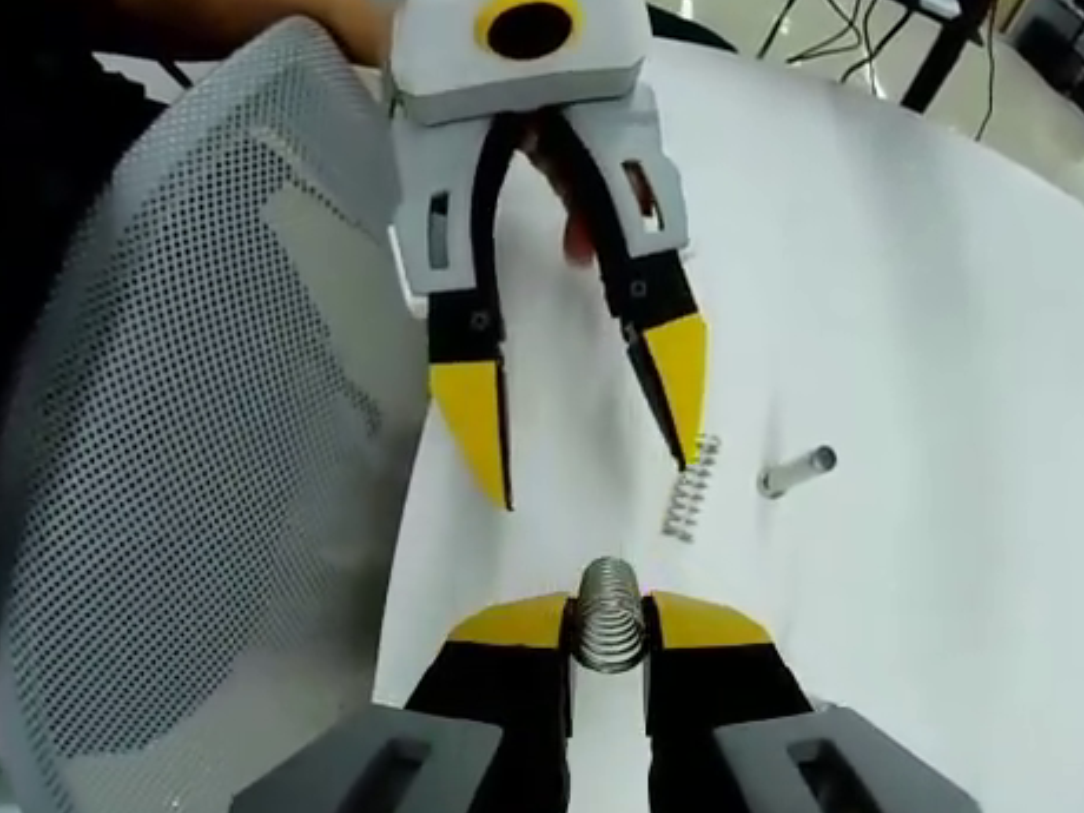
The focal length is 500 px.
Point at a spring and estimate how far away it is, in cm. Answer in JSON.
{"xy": [679, 524], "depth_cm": 23.0}
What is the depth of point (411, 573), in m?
0.21
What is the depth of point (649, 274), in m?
0.15
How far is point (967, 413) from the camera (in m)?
0.26
